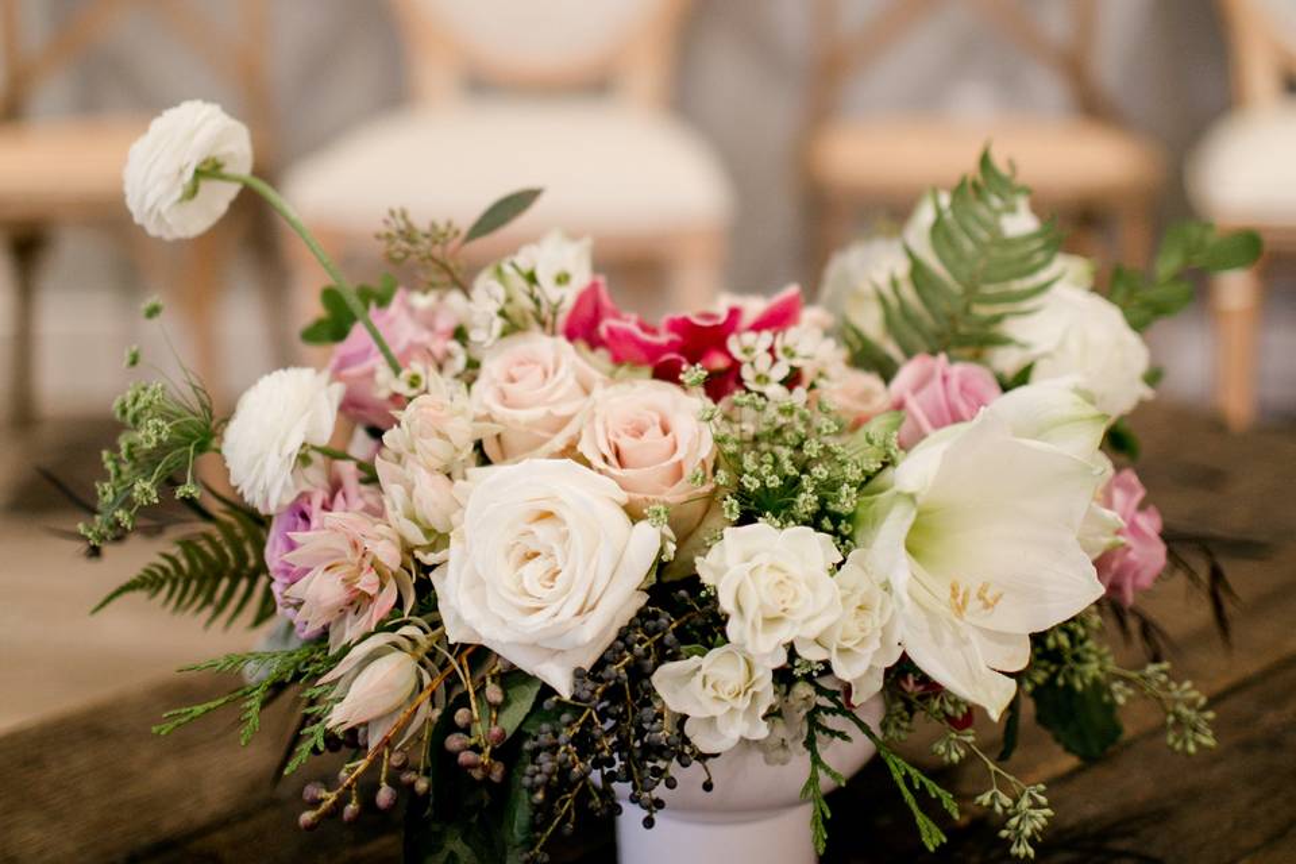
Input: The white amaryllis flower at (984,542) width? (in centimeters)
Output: Roughly 13.2 centimeters
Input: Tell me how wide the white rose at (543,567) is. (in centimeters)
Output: Roughly 8.7 centimeters
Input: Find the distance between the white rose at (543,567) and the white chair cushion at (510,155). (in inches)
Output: Roughly 56.1 inches
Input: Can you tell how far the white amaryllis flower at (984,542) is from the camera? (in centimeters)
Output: Roughly 90.2 centimeters
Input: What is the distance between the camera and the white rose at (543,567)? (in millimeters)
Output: Roughly 881 millimeters
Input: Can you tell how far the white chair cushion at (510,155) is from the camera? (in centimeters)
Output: Roughly 225.7 centimeters
